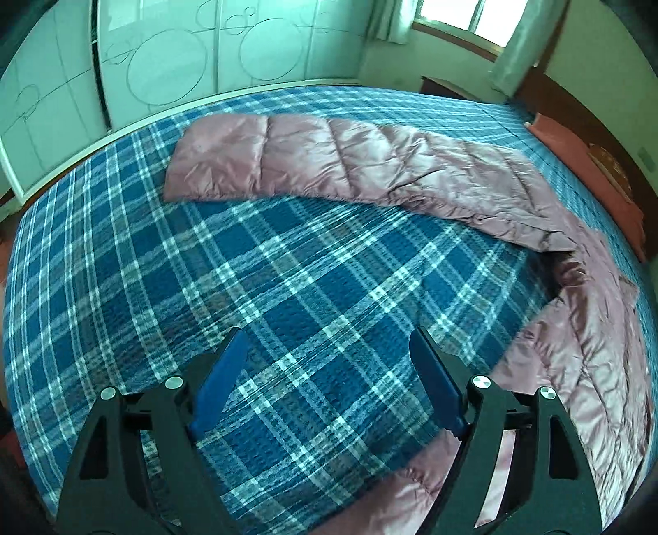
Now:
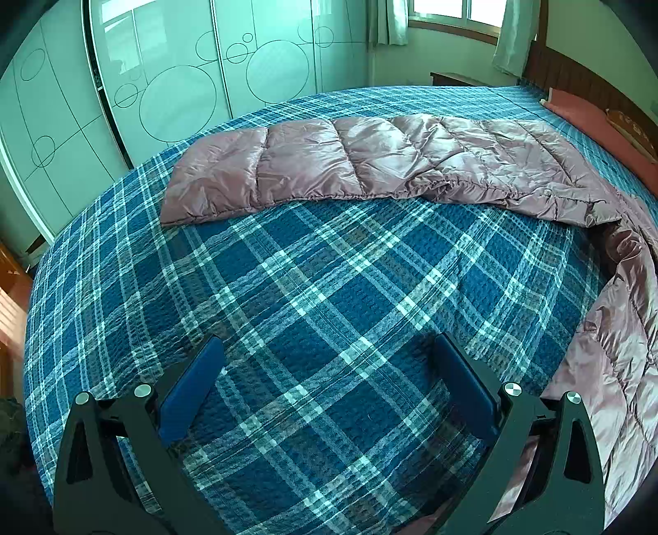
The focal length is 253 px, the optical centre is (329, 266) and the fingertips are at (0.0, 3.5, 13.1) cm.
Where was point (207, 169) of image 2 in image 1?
[212, 151]
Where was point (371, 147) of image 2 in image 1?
[361, 155]
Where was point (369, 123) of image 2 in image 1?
[361, 128]
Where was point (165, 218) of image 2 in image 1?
[169, 193]
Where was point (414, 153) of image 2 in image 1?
[398, 165]
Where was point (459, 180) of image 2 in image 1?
[434, 197]
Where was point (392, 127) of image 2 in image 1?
[380, 136]
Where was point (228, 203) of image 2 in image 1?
[232, 187]
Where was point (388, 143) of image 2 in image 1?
[376, 153]
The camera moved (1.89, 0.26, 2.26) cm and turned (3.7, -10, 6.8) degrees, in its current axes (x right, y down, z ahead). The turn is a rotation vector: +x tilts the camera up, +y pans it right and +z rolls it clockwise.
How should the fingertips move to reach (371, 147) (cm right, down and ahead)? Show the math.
Same point in image 1: (361, 155)
Lens distortion: too large to triangulate
Estimated depth ≈ 17.1 cm
Right of the camera ≈ 3.1 cm
Down from the camera ≈ -8.8 cm
Offset = (right, down, depth) - fingertips = (3.1, -8.8, 17.1) - (0.0, 3.5, 13.1) = (3.1, -12.3, 4.0) cm
Between the fingers? no
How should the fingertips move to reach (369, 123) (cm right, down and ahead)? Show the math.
Same point in image 1: (361, 128)
Lens distortion: too large to triangulate
Estimated depth ≈ 19.9 cm
Right of the camera ≈ 3.6 cm
Down from the camera ≈ -12.9 cm
Offset = (right, down, depth) - fingertips = (3.6, -12.9, 19.9) - (0.0, 3.5, 13.1) = (3.6, -16.4, 6.8) cm
Between the fingers? no
